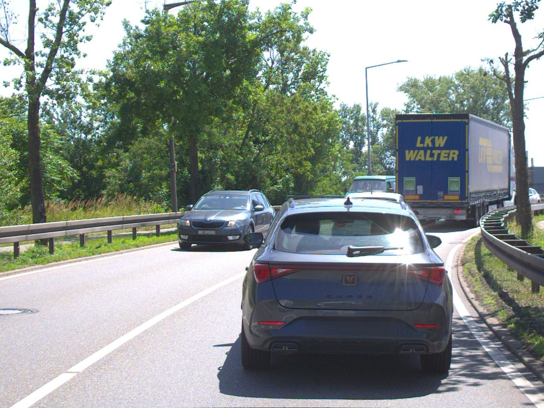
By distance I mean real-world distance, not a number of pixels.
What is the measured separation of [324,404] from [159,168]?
42145mm

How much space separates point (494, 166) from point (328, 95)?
1773 centimetres

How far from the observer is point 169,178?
50.8 meters

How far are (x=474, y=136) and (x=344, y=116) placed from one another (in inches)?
803

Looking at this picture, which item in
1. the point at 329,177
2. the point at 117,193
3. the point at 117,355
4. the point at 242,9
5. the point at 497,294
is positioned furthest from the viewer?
the point at 329,177

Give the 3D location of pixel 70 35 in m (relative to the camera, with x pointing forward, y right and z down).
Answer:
(26.23, -4.54, -3.77)

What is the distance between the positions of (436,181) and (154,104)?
10.1 meters

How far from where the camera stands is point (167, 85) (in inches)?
1391

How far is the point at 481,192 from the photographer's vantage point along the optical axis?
40446 mm

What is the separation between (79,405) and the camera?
8.22 metres

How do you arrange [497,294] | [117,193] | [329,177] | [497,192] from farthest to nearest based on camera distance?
[329,177], [117,193], [497,192], [497,294]

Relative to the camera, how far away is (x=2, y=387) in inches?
350

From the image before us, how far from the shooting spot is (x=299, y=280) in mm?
8675

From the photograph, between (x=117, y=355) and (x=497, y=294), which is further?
(x=497, y=294)

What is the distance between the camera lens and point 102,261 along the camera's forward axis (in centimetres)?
2337

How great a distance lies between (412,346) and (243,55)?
3076 cm

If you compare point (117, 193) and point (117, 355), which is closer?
point (117, 355)

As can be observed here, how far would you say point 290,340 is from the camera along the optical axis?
8600mm

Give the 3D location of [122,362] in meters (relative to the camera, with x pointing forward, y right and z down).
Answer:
(10.25, -1.31, 1.38)

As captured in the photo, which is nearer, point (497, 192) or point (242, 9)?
point (242, 9)

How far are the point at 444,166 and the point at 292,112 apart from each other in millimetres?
16190

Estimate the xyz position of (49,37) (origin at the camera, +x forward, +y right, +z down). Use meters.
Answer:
(25.66, -4.90, -3.64)

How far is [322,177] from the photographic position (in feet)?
196
